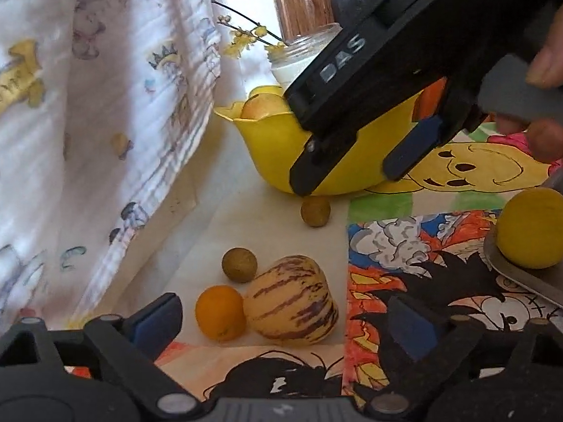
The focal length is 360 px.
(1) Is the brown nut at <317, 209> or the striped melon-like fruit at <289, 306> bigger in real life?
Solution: striped melon-like fruit
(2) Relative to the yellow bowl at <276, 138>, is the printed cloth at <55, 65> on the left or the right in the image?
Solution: left
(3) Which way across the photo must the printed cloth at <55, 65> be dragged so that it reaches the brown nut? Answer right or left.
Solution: right
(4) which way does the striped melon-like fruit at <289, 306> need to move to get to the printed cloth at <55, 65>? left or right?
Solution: left
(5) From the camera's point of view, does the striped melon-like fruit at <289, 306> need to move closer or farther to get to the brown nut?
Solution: farther
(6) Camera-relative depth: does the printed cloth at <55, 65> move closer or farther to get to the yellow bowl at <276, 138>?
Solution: farther
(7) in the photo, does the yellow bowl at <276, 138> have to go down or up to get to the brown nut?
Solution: down
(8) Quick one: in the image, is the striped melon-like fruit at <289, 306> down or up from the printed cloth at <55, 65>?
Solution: down
